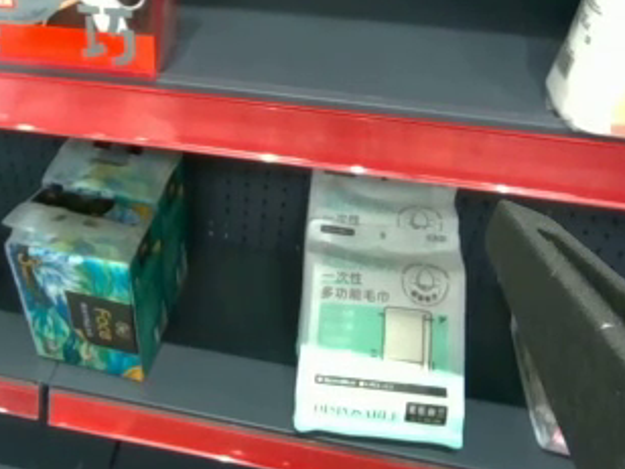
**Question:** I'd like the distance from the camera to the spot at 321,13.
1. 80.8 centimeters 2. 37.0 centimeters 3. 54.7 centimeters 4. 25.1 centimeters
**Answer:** 3.

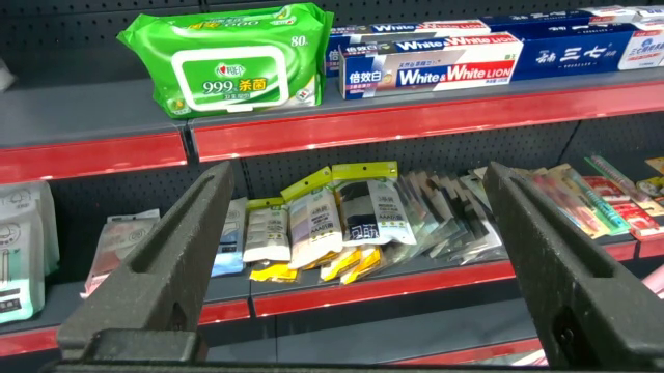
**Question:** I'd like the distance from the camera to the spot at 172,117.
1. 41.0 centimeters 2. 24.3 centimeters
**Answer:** 1.

